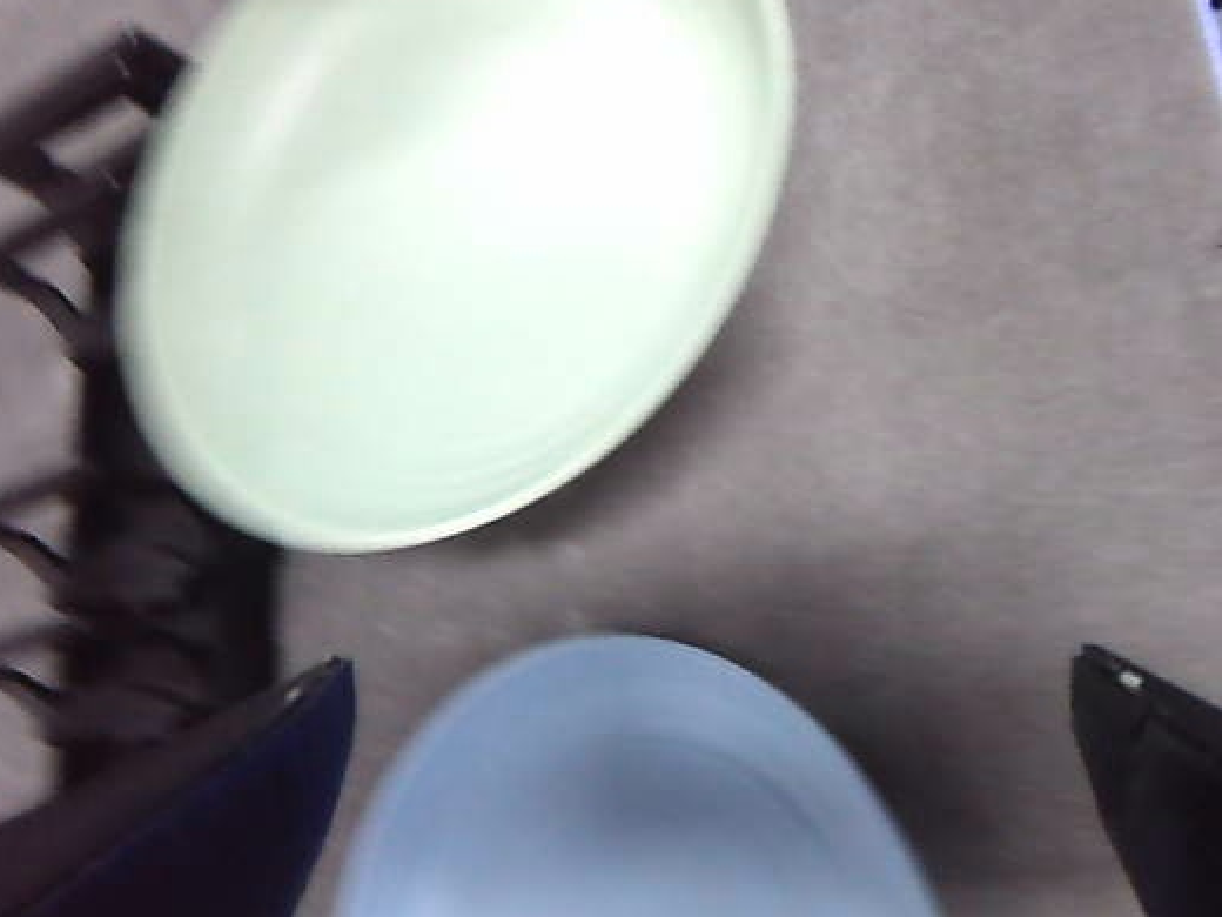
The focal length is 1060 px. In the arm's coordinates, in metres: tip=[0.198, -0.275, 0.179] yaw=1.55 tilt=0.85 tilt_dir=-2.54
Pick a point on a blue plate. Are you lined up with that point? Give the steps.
Blue plate: pixel (642, 849)
Where the gripper would land, going straight down: (1090, 743)
Offset right in the picture ≈ -0.132 m
Offset up in the picture ≈ -0.028 m
Picture right, in the arm's axes = (cos(yaw), sin(yaw)) = (cos(1.55), sin(1.55)) = (0.021, 1.000)
Picture up, in the arm's axes = (-sin(yaw), cos(yaw)) = (-1.000, 0.021)
Move = offset right × picture right + offset up × picture up = -0.132 × (0.021, 1.000) + (-0.028) × (-1.000, 0.021) = (0.025, -0.133) m
Goal = tip + move = (0.198, -0.275) + (0.025, -0.133) = (0.223, -0.408) m
Length of the move = √(0.025² + (-0.133)²) = 0.135 m
Lined up (within 0.02 m)? 0.135 ≥ 0.02, so no
